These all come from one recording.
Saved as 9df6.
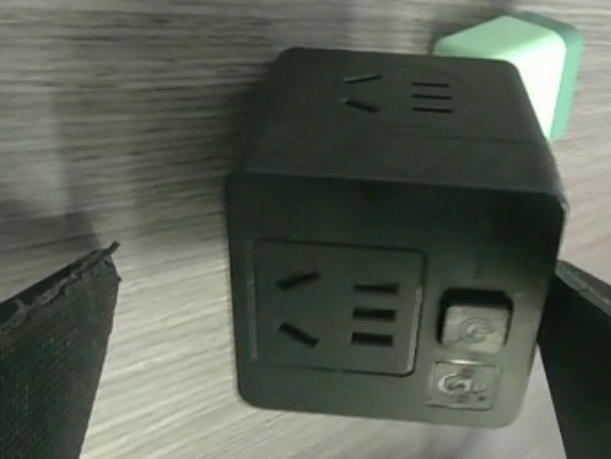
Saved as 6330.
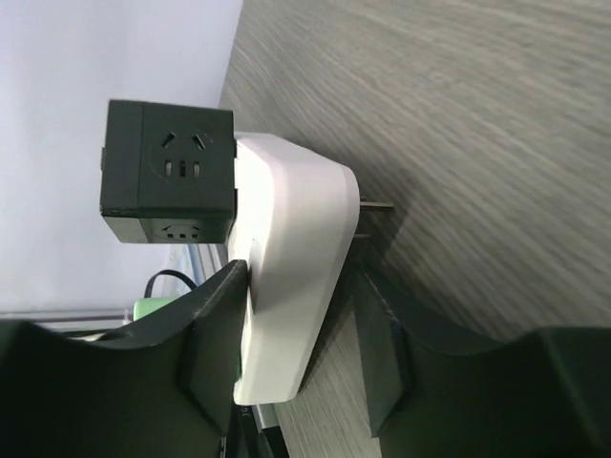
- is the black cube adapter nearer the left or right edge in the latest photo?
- Left.
